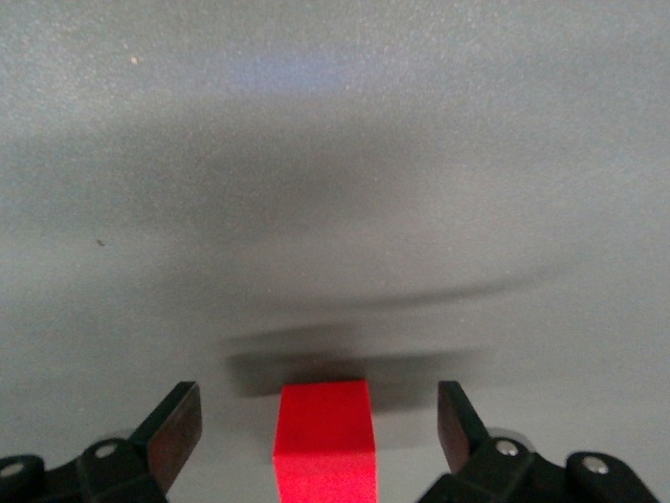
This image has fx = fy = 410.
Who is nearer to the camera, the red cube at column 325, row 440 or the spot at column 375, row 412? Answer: red cube at column 325, row 440
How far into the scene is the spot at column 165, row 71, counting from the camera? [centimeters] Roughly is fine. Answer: 12
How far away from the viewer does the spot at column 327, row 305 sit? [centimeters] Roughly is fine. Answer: 15
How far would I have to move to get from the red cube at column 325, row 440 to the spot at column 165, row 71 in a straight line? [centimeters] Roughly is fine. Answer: 13
